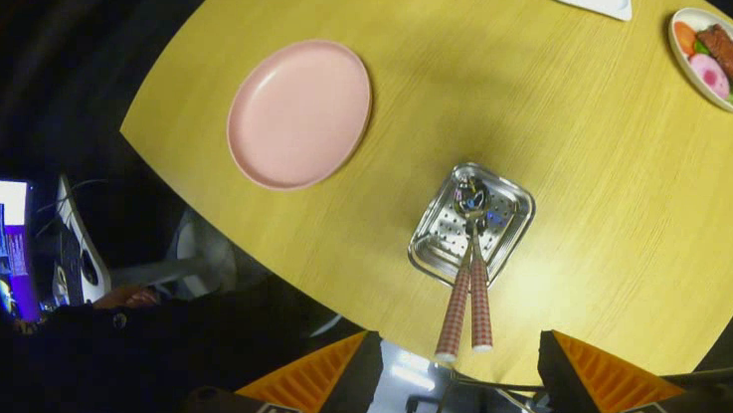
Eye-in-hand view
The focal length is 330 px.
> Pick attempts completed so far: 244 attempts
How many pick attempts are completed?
244 pick attempts have been completed.
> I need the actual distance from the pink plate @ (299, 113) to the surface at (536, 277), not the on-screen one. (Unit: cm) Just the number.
35.6
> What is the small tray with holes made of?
It seems to be made of shiny metal.
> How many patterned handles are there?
Two.
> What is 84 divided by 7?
12.
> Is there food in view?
Yes, at the top right.
